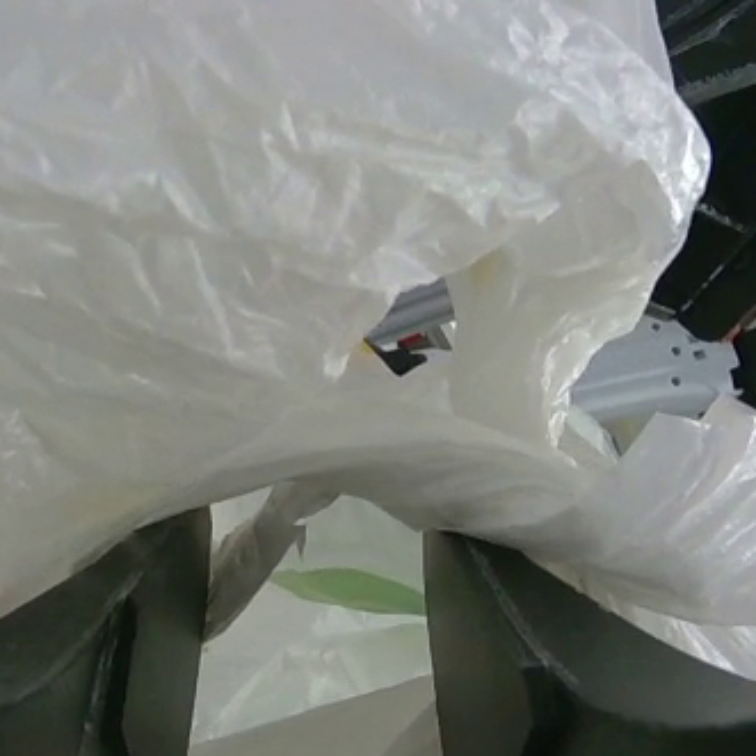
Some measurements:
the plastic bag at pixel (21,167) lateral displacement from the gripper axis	left: 29 mm
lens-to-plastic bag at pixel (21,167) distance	92 mm
